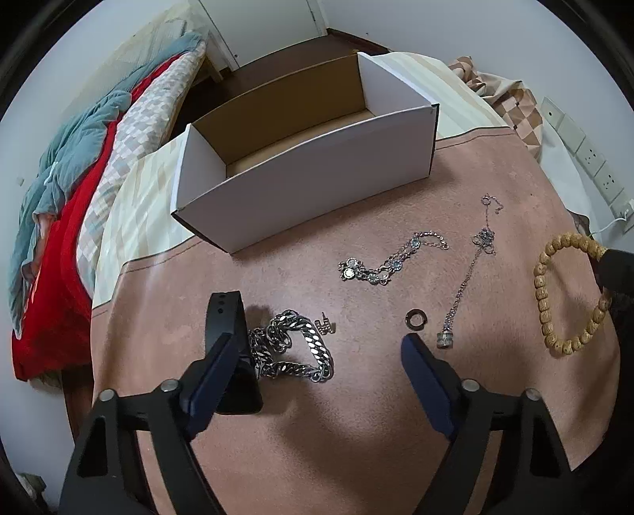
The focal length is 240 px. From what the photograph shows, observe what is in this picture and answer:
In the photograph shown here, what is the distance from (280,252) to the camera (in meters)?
0.183

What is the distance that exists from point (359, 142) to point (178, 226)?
0.662 ft

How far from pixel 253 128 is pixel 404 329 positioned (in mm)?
225

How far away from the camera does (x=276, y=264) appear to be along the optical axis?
18.0 cm

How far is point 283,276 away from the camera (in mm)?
175

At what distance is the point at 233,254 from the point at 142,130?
1.867ft

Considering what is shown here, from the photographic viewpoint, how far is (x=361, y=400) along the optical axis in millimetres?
132

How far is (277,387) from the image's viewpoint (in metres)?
0.148

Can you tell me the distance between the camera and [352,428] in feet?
0.417

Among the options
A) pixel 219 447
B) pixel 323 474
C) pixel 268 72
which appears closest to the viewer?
pixel 323 474

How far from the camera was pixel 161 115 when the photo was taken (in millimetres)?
481

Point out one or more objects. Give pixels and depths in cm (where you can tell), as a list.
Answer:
- open white cardboard box [309, 174]: 14.2 cm
- crystal bracelet [390, 262]
- heavy silver chain [295, 349]
- small ring [415, 318]
- thin pendant chain [465, 285]
- black wristband [226, 317]: 12.8 cm

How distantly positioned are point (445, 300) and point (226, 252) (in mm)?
170

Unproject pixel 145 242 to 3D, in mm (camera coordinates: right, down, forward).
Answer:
(-192, -29, 218)

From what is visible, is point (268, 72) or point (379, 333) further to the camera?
point (268, 72)

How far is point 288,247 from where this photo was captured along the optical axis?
0.599 feet

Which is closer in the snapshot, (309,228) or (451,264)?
(451,264)

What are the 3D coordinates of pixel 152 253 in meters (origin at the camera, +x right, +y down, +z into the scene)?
(-0.180, -0.016, 0.217)
